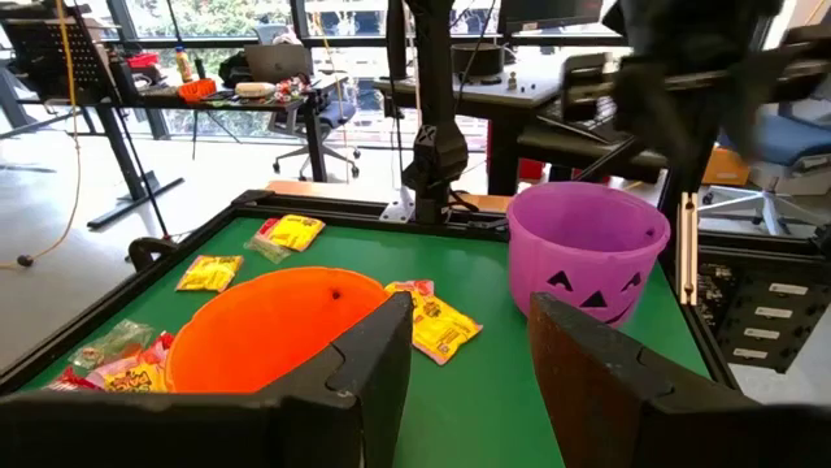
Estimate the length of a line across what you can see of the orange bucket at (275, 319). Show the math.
Real size ≈ 16.7 cm
Edges: (168, 386), (354, 272)
Size in pixels = √((354 - 168)² + (386 - 272)²) = 218 px
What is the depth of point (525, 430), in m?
0.39
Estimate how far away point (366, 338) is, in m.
0.08
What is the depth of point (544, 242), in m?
0.42
